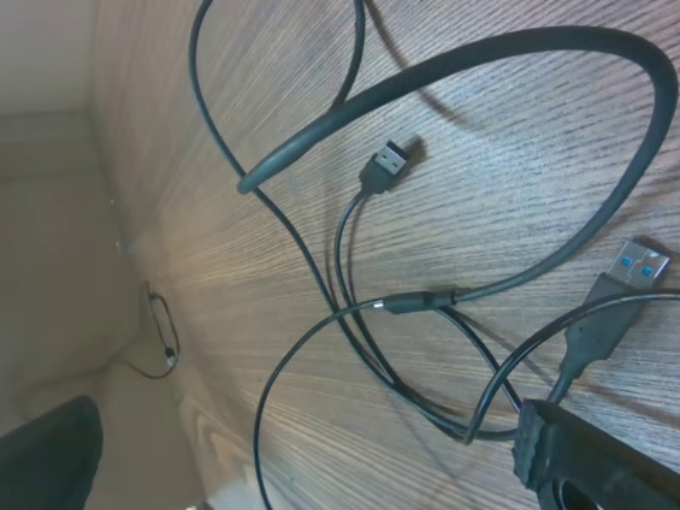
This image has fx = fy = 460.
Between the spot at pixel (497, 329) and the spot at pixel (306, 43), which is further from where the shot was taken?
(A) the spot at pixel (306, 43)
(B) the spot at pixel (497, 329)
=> (A) the spot at pixel (306, 43)
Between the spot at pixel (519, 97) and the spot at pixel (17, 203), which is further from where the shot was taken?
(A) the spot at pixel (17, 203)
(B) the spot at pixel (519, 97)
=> (A) the spot at pixel (17, 203)
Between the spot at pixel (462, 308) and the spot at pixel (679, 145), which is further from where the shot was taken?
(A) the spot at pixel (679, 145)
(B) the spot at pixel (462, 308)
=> (B) the spot at pixel (462, 308)
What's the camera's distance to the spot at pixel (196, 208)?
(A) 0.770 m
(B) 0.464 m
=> (B) 0.464 m
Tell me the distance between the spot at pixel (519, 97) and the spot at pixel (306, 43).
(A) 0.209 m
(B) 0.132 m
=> (B) 0.132 m
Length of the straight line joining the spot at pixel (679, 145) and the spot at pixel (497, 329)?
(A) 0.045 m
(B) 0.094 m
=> (B) 0.094 m
